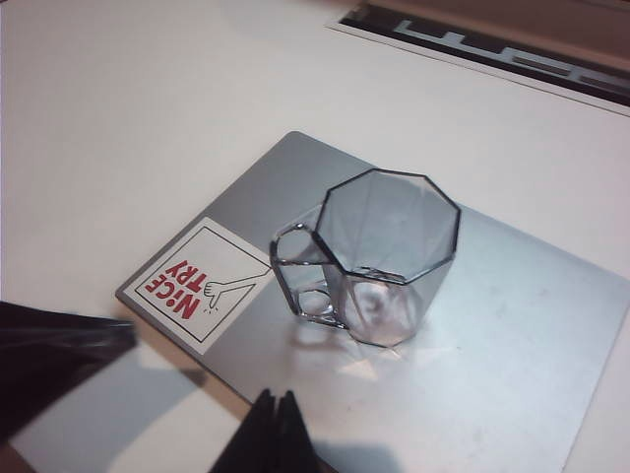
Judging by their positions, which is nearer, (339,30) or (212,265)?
(212,265)

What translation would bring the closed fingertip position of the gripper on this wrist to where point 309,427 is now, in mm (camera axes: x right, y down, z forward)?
(2, 85, 190)

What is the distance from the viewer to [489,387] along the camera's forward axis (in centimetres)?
29.2

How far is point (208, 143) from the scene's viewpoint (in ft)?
1.577

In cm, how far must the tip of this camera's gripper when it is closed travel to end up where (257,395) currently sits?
21.9

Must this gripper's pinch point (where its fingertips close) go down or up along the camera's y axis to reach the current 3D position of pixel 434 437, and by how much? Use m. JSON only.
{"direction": "down", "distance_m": 0.087}

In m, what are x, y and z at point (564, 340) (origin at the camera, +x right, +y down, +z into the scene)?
(0.166, 0.072, 0.307)

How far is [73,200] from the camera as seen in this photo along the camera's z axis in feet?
1.462

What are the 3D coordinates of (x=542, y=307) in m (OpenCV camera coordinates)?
(0.159, 0.052, 0.322)

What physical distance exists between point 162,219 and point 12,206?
6.32 inches

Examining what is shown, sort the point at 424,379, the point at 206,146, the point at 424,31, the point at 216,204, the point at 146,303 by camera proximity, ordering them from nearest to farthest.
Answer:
the point at 424,379
the point at 146,303
the point at 216,204
the point at 206,146
the point at 424,31

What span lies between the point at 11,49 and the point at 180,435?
0.613 metres

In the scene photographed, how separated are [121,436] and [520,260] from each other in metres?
0.315

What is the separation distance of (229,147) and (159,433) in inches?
11.11

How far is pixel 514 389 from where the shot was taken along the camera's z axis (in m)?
0.290

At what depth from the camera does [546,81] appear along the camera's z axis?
1.642ft

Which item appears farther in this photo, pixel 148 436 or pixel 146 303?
pixel 146 303

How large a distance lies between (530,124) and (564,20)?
0.169m

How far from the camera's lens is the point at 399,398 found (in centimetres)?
29.2

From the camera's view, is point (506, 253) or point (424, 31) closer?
point (506, 253)

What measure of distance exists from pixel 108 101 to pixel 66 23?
232 millimetres

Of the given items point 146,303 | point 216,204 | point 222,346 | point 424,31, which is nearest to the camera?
point 222,346

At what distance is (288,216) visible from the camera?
0.386 metres

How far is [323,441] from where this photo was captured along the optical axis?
28.0 cm

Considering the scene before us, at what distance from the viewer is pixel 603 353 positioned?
300mm

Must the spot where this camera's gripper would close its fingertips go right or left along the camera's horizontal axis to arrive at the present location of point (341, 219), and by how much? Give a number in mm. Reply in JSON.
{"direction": "right", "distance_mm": 22}

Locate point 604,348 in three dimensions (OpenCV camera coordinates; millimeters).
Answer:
(191, 76, 301)
